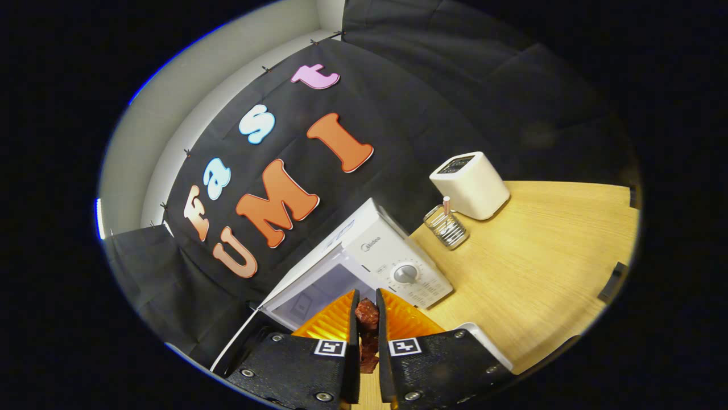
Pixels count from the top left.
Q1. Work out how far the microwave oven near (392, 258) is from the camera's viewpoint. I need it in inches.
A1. Roughly 10.5 in.

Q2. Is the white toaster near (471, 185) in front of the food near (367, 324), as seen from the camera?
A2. No.

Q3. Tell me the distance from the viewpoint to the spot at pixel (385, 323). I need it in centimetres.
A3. 8.0 cm from the camera.

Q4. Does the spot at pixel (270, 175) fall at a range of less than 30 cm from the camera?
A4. No.

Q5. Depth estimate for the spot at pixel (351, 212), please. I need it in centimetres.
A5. 69.9 cm or so.

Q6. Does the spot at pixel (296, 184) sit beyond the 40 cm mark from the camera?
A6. Yes.

